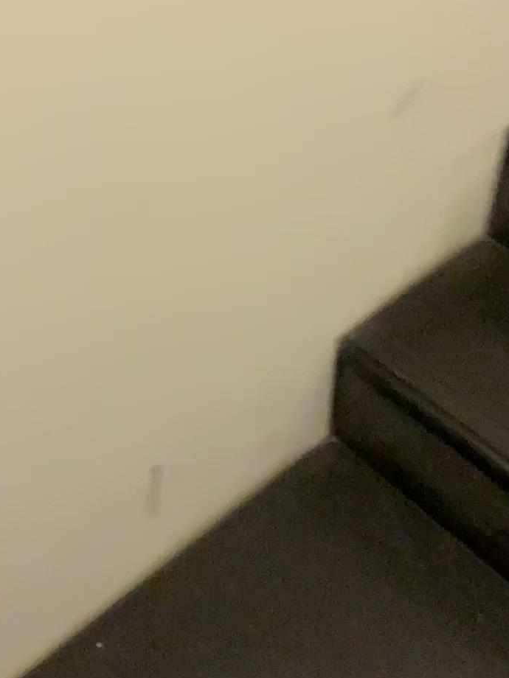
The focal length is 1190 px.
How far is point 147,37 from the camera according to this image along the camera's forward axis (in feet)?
2.85

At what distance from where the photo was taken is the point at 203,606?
4.45 ft

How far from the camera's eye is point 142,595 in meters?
1.36

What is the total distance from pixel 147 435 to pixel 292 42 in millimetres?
429

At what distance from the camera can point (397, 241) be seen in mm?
1366

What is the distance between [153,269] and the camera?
1.05 m

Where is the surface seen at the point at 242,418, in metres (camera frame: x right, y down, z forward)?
(-0.01, 0.09, 1.33)

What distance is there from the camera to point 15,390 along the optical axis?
1.01 m

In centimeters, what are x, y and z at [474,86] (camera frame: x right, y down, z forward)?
(24, -28, 129)

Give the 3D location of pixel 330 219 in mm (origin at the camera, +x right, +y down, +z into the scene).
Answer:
(79, -123, 1224)

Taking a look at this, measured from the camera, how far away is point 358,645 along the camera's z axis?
4.37 feet

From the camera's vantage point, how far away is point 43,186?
88 cm

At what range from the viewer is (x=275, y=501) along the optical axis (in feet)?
4.76
